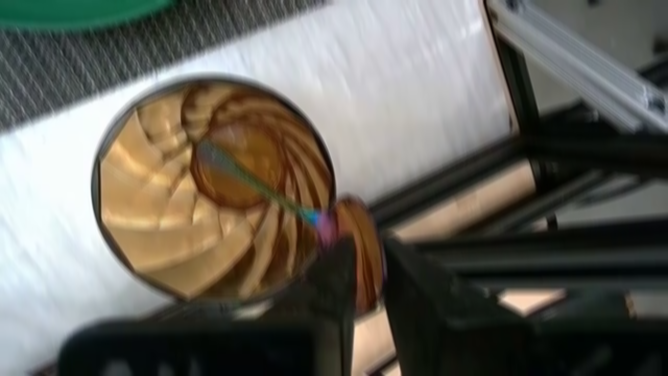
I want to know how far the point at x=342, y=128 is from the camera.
26.0cm.

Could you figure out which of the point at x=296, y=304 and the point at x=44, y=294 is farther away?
The point at x=44, y=294.

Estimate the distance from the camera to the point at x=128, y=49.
Approximately 21.2cm.

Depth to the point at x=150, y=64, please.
Looks like 21.6cm.

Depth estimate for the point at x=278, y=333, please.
Roughly 3.5cm.

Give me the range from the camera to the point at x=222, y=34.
22.2cm.

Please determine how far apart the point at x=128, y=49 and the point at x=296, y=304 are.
roughly 22.4cm

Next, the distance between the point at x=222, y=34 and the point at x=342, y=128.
10.4cm or so.

